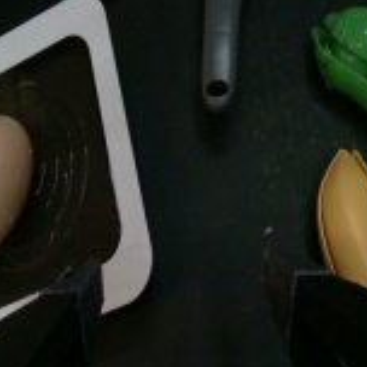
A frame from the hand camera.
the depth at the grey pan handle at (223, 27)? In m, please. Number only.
0.222
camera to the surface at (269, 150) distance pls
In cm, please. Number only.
22.9
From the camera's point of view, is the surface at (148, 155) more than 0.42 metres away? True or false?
false
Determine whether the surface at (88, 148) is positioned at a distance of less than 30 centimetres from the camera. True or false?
true
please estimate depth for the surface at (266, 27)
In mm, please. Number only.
248
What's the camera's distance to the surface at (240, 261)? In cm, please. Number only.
21.7
